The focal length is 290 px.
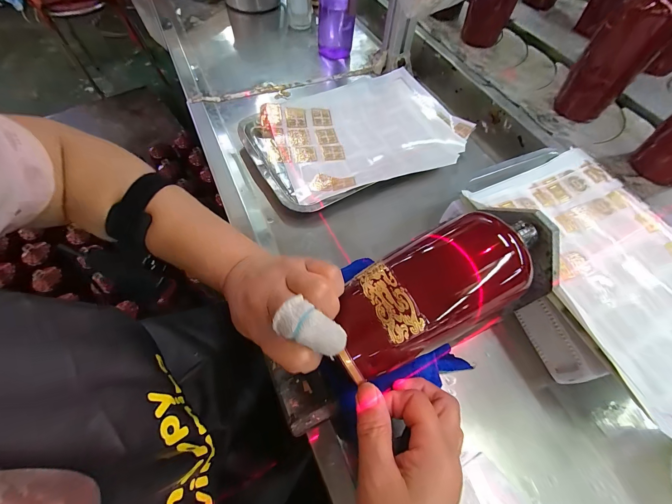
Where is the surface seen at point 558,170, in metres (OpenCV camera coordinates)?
(0.296, -0.109, 0.382)

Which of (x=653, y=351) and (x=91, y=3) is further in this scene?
(x=91, y=3)

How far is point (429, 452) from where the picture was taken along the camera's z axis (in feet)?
0.576

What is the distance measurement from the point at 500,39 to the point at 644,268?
0.533 meters

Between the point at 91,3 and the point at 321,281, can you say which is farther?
the point at 91,3

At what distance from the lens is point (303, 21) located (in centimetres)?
63.7

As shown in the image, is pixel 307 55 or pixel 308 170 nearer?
pixel 308 170

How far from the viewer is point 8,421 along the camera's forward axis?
12.7 centimetres

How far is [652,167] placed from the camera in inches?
16.65

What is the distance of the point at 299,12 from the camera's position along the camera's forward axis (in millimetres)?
639

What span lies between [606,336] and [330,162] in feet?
1.255

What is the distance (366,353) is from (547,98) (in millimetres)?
581

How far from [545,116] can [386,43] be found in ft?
1.019

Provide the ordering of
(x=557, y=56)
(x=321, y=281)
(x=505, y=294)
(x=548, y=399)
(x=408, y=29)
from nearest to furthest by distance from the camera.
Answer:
(x=321, y=281) → (x=505, y=294) → (x=548, y=399) → (x=408, y=29) → (x=557, y=56)

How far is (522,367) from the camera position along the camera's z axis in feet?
1.066

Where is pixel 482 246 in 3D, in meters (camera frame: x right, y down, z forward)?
(0.116, -0.004, 0.229)

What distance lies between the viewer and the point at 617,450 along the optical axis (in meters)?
0.273

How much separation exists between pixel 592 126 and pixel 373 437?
59.9cm

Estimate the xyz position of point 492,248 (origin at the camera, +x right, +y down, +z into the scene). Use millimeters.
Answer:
(125, -3, 228)

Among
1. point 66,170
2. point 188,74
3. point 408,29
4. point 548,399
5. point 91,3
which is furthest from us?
point 91,3

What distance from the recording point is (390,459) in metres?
0.172

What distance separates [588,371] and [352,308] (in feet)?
0.770

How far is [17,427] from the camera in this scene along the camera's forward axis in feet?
0.418
